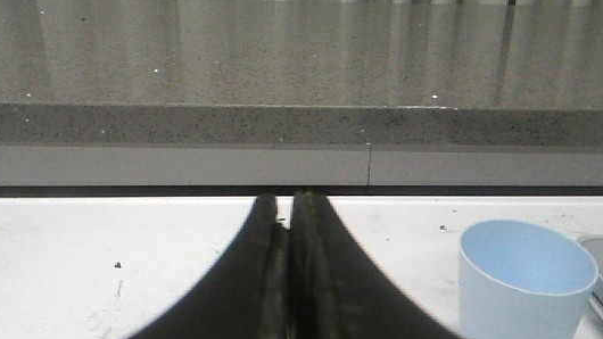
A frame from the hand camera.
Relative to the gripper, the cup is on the right.
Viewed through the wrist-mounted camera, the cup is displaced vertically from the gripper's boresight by 15.7cm down.
